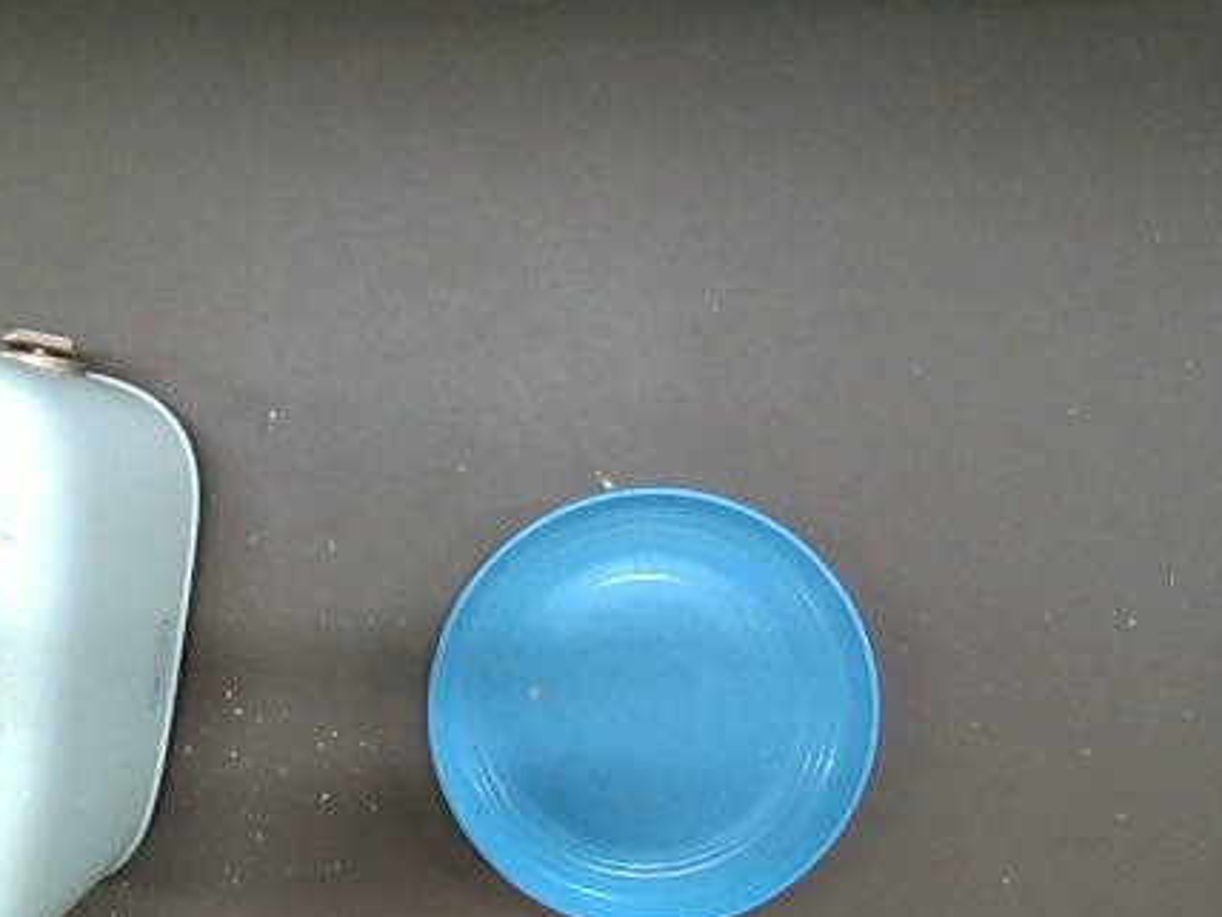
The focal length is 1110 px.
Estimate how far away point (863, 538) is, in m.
0.507
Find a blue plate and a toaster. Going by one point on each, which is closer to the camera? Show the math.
Blue plate: at (655, 684), depth ≈ 50.5 cm
Toaster: at (12, 469), depth ≈ 34.6 cm
Comparison: 34.6 < 50.5
Closer: toaster
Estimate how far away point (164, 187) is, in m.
0.496
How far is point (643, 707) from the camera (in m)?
0.506
